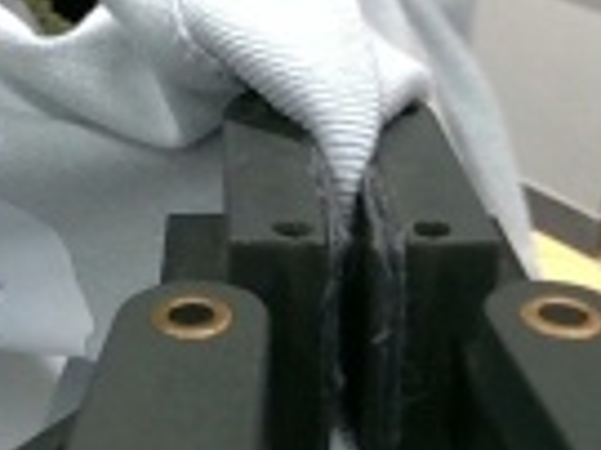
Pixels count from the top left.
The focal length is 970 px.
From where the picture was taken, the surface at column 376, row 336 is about 8.5cm away.
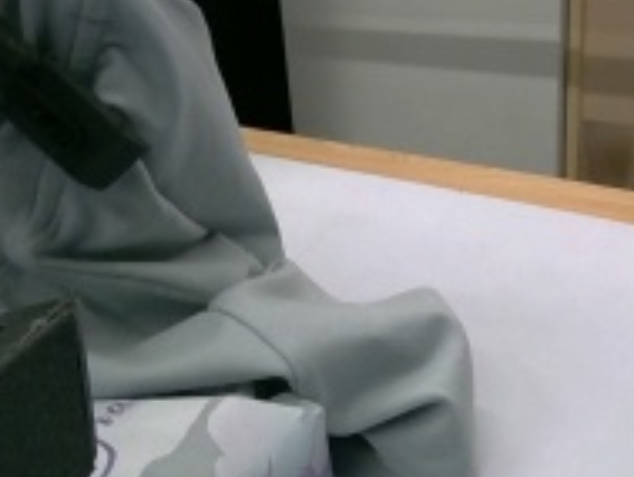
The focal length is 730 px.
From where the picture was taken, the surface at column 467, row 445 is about 24.7cm away.
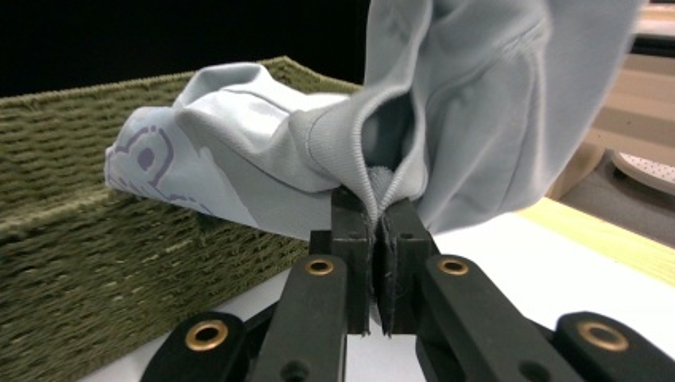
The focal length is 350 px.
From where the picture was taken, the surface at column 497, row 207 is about 11.8cm away.
